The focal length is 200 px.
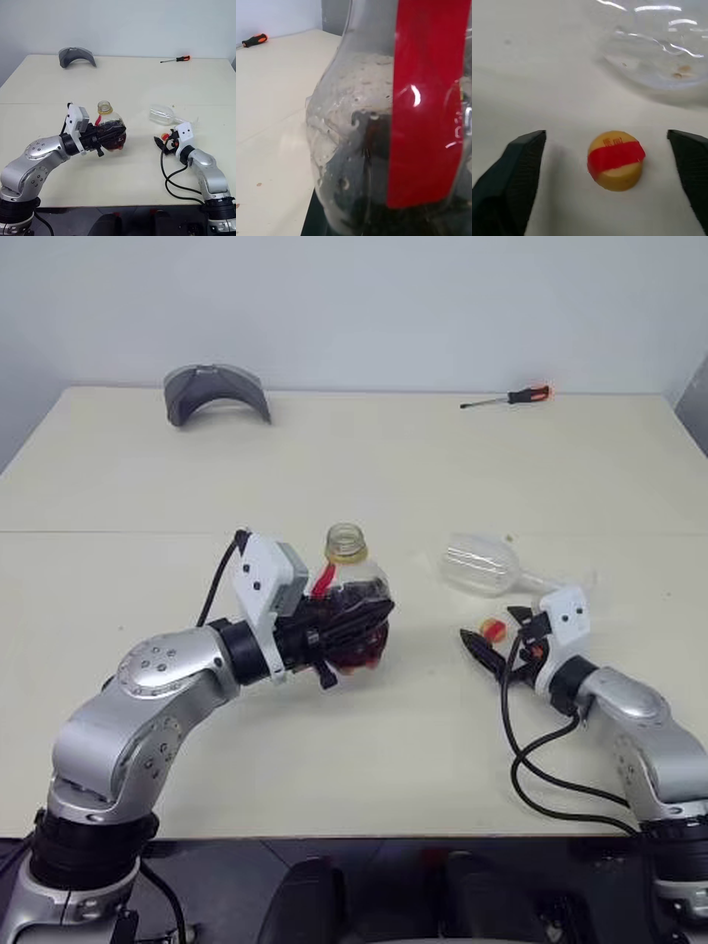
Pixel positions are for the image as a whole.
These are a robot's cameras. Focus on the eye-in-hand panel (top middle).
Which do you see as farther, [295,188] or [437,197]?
[295,188]

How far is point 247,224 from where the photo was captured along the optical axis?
21.0 cm

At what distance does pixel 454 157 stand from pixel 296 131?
28.2cm

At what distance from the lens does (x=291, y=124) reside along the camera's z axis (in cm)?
34.4

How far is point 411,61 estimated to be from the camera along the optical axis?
10.2cm

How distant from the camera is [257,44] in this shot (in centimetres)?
65.5

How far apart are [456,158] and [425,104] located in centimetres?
2.7

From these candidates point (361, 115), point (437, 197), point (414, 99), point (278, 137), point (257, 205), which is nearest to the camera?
point (437, 197)

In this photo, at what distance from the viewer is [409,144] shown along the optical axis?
7.4cm

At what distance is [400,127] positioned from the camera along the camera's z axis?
0.079 meters

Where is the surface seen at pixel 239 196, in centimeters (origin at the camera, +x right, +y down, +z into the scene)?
(-12.5, 8.7, 23.4)

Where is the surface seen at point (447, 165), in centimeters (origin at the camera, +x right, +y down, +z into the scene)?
(3.4, 1.7, 7.1)

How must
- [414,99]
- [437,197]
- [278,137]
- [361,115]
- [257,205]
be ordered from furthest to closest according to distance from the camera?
[278,137], [257,205], [361,115], [414,99], [437,197]

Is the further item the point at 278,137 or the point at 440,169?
the point at 278,137

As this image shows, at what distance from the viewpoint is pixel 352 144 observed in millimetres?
98

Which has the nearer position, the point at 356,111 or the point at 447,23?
the point at 447,23

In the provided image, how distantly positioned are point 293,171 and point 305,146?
0.155 ft

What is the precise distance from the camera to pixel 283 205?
0.226 meters

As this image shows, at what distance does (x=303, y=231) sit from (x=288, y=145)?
249mm

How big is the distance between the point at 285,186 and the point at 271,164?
0.043 metres

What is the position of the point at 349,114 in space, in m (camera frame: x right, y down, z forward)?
(-0.003, -0.003, 0.171)

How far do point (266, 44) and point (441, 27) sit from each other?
683mm

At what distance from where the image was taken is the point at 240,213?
0.718 feet
